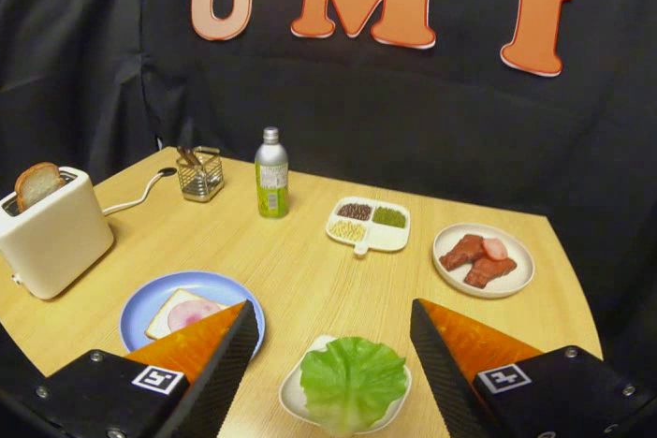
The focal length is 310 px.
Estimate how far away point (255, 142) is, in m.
0.95
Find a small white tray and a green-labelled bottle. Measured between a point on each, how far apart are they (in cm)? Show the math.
Small white tray: at (386, 237), depth: about 55.3 cm
Green-labelled bottle: at (273, 155), depth: about 54.9 cm
Difference in the image plane: about 26.8 cm
Depth difference = 55.3 - 54.9 = 0.4 cm
Straight-line distance = sqrt(difference in the image plane^2 + depth difference^2) = sqrt(26.8^2 + 0.4^2) = 26.8 cm
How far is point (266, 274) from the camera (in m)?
0.46
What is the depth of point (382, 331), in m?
0.37
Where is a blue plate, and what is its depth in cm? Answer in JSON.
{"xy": [206, 284], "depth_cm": 39.7}
